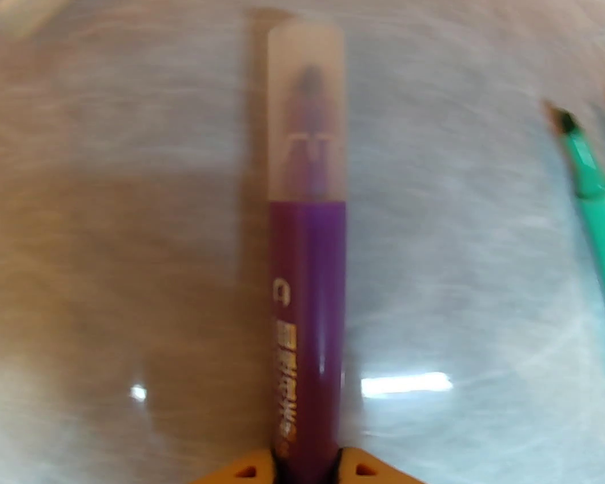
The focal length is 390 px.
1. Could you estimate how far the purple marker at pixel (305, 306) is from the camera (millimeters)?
71
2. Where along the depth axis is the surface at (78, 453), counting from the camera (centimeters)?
7.9
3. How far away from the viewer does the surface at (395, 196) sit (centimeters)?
8.4
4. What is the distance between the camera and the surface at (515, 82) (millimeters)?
86
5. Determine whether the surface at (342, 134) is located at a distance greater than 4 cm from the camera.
yes
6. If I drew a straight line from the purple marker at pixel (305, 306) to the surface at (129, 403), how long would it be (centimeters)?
5.1
